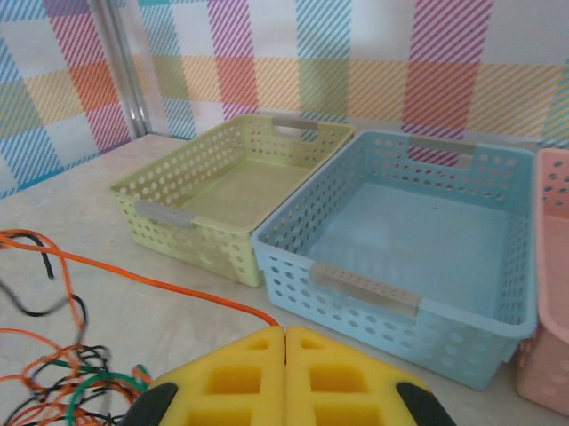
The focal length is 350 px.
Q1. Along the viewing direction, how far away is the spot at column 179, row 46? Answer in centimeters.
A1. 67.4 centimeters.

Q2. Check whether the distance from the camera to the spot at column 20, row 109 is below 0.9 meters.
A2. Yes.

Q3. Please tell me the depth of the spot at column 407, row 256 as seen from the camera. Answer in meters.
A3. 0.385 meters.

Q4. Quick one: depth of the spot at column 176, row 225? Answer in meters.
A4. 0.346 meters.

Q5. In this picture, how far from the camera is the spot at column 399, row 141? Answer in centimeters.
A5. 47.0 centimeters.

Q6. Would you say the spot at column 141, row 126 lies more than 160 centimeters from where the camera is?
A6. No.

